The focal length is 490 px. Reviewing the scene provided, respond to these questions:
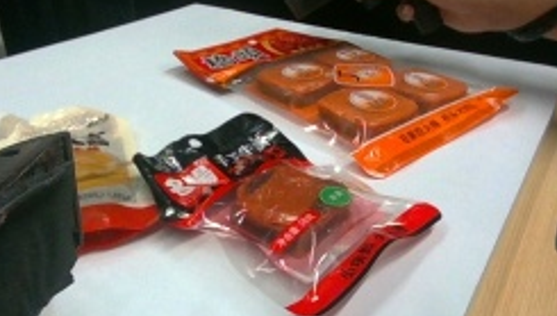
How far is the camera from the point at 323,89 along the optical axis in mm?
396

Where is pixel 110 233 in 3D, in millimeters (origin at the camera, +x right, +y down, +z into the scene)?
(-86, 38, 252)

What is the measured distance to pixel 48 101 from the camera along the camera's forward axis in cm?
41.8

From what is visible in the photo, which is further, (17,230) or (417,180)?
(417,180)

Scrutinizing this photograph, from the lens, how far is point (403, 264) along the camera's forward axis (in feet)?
0.83

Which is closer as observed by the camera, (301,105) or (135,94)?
(301,105)

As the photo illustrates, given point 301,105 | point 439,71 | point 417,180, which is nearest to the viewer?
point 417,180

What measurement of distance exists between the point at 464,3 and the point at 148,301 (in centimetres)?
36.8

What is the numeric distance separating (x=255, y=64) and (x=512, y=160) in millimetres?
235

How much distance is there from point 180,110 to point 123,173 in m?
0.12

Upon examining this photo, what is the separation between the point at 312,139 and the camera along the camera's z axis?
36.5cm

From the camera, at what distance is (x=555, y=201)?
339 mm

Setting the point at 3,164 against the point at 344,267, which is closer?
the point at 3,164

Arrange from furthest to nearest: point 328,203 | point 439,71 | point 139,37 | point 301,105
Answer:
point 139,37 → point 439,71 → point 301,105 → point 328,203

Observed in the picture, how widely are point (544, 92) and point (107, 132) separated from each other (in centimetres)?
38.1

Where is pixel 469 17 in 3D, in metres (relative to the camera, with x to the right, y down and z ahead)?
(0.175, -0.129, 0.447)

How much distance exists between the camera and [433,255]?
0.26m

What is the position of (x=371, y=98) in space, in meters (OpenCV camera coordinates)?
(0.071, -0.046, 0.377)

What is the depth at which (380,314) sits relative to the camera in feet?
0.73

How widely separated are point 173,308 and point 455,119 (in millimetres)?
251

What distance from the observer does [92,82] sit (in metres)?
0.45

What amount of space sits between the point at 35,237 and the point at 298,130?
0.31 metres

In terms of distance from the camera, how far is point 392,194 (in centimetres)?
30.8
